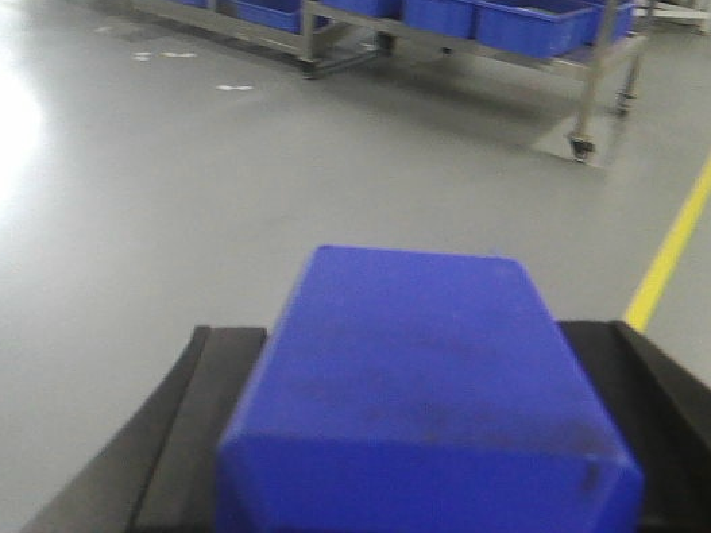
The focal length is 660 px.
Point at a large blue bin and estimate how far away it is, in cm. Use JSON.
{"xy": [417, 398], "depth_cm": 7.8}
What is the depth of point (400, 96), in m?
3.158
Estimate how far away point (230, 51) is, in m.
3.563
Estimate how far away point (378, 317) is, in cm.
9.7
